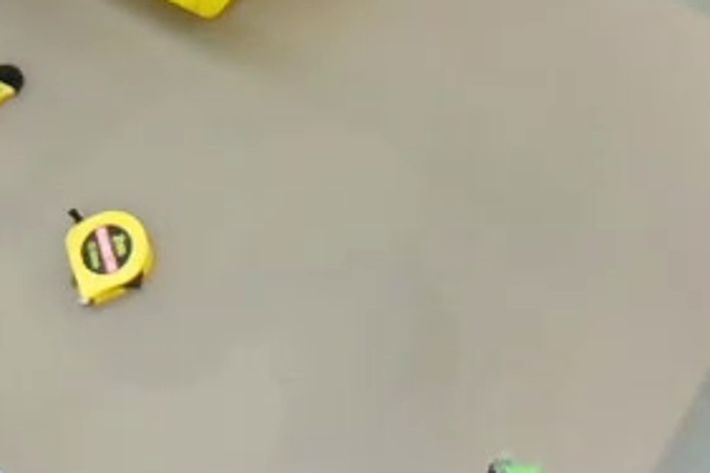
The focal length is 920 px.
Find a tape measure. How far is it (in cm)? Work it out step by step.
Location: (104, 250)
Opposite edges: (70, 261), (151, 246)
Size in pixels = sqrt((151 - 70)**2 + (261 - 246)**2) = 82 px
Real size ~ 6.1 cm
Depth = focal length * real size / size in pixels = 920 * 6.1 / 82 = 68.4 cm
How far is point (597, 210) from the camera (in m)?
0.604
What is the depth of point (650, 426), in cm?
53.6
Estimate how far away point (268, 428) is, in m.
0.590
